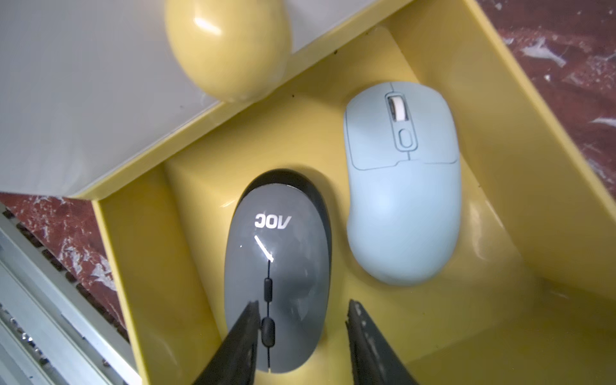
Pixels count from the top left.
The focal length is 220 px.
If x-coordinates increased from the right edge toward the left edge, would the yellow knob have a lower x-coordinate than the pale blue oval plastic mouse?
no

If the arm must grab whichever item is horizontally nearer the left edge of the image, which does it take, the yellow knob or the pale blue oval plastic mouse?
the yellow knob

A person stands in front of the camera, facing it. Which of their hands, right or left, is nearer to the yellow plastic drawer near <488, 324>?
left

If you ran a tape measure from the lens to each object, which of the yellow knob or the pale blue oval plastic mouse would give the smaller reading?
the yellow knob

